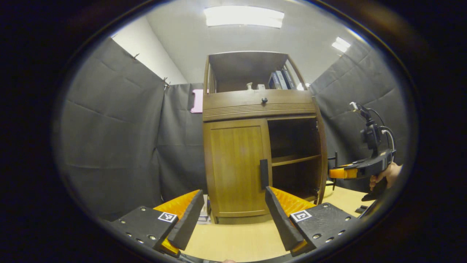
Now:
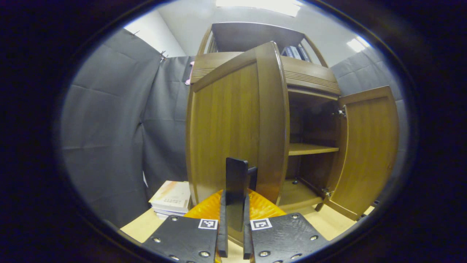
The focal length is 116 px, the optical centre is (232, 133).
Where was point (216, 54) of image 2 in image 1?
[219, 95]
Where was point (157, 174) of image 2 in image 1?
[173, 191]
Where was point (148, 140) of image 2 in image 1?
[163, 162]
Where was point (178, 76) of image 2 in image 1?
[184, 105]
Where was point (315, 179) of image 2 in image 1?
[309, 184]
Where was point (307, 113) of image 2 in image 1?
[295, 130]
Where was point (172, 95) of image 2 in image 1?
[180, 122]
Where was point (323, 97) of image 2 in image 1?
[301, 118]
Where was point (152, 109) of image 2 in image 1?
[164, 135]
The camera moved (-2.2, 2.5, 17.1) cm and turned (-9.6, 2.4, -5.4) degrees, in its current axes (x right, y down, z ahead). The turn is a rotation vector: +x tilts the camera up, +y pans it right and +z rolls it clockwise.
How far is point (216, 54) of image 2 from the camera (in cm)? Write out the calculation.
Same point in image 1: (219, 95)
Lens distortion: too large to triangulate
Depth by eye: about 35.5 cm
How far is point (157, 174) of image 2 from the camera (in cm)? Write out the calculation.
Same point in image 1: (173, 191)
Lens distortion: too large to triangulate
Depth by eye: about 81.4 cm
